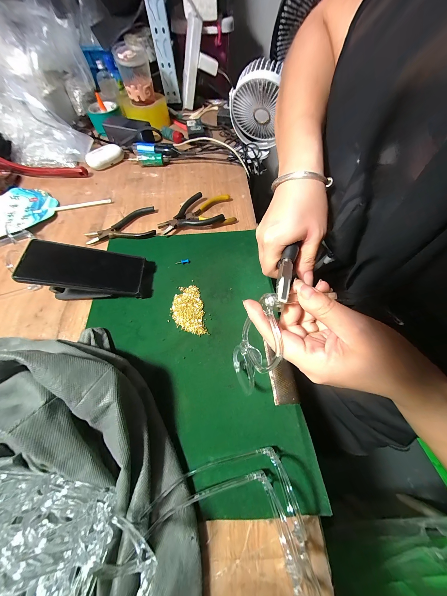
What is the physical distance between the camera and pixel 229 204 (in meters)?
0.429

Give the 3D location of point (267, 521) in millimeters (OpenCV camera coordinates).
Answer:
(48, 245, 206)

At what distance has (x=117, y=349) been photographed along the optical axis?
0.956 ft

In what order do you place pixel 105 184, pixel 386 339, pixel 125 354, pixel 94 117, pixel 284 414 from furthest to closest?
pixel 94 117 > pixel 105 184 > pixel 125 354 > pixel 284 414 > pixel 386 339

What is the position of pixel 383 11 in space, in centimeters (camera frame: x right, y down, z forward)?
(13.0, -23.2, 15.3)

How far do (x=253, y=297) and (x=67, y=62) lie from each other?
835 millimetres

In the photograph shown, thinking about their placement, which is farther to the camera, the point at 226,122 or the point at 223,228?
the point at 226,122

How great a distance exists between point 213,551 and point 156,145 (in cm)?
73.7

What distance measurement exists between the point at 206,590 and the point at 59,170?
0.761m

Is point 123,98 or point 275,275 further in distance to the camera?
point 123,98

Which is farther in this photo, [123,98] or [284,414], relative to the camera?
[123,98]

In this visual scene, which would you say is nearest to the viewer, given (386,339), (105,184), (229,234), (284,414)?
(386,339)

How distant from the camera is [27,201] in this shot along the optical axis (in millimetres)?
435

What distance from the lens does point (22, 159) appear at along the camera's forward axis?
1.618 ft

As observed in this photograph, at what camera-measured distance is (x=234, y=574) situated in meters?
0.190

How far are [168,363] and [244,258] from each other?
0.223m

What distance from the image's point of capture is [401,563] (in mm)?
413

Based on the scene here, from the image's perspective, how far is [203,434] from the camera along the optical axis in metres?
0.242

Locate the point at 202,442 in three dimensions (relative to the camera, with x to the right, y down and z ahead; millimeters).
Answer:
(-27, 183, 238)

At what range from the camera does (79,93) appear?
0.560m

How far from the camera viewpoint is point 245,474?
220 millimetres

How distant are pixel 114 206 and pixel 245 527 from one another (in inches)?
22.68

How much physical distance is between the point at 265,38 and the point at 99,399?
1.417 metres
